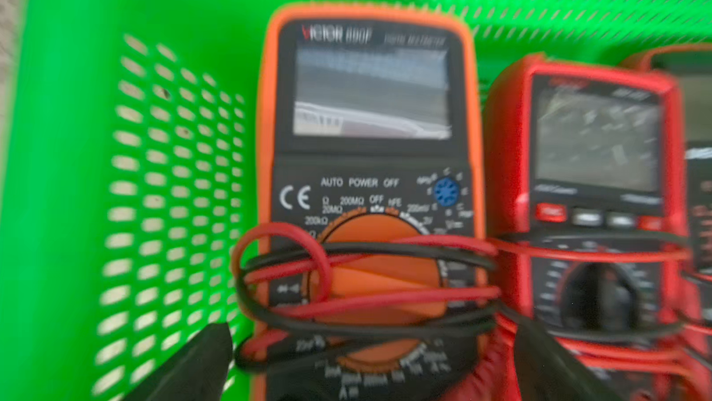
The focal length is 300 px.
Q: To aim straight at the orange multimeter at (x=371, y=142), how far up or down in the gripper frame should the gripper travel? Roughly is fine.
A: up 2 in
